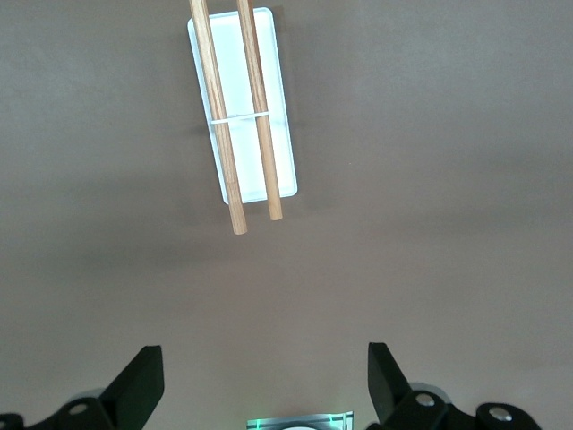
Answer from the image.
Input: Distance from the jaw tips to the rack at pixel (x=230, y=81) along the approach axis? A rough figure will do. Don't use digits.
Output: Three hundred seven millimetres.
Input: Where do I need to move, side to side and up and down, to be pointing at the rack at pixel (x=230, y=81)? A rough figure will do. Don't use digits.
Output: Sixty-seven millimetres left / two hundred sixteen millimetres up.
